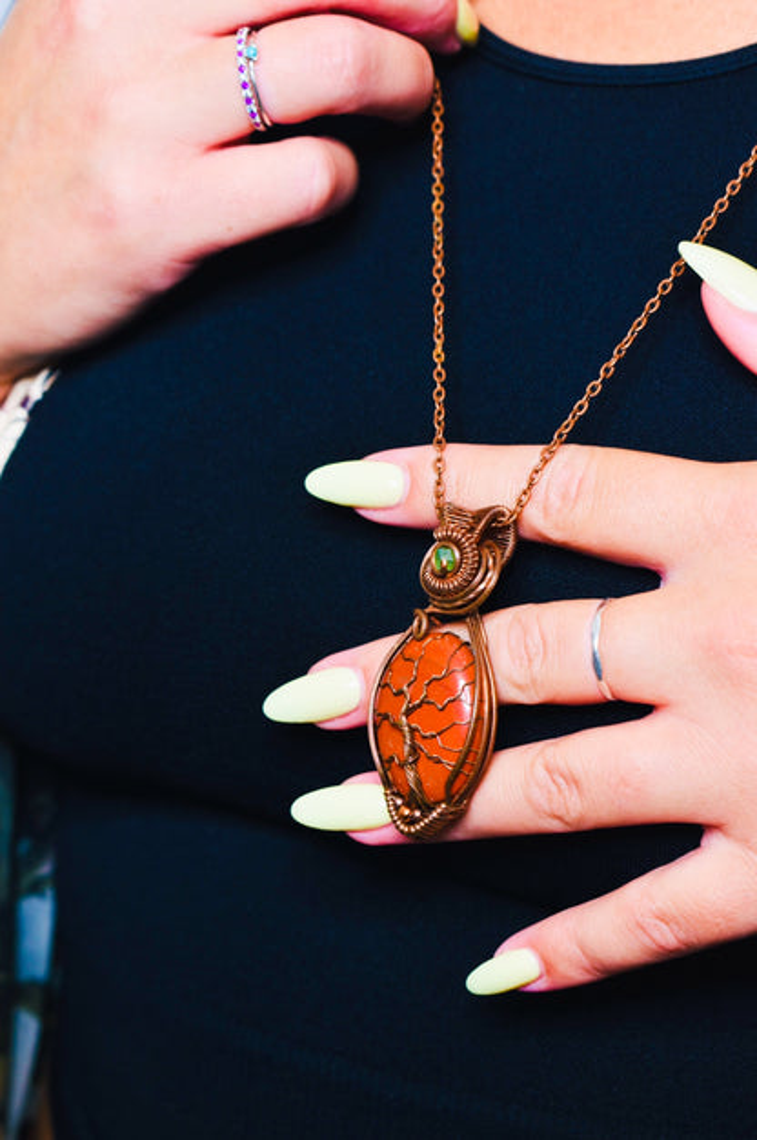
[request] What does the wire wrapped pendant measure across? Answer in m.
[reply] 0.022
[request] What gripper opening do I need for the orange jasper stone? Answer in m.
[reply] 0.021
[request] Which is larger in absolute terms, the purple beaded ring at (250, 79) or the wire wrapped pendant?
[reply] wire wrapped pendant
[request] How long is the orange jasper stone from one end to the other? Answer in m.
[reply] 0.035
